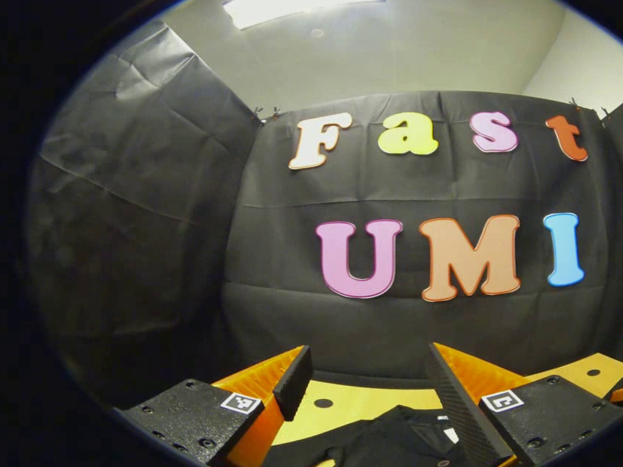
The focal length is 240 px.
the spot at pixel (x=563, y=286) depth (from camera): 0.365 meters
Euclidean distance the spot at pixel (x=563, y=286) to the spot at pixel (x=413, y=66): 2.085 meters
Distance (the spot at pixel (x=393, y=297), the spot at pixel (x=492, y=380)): 0.611 meters
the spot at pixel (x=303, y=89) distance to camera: 1.889 meters
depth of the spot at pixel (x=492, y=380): 0.064 meters
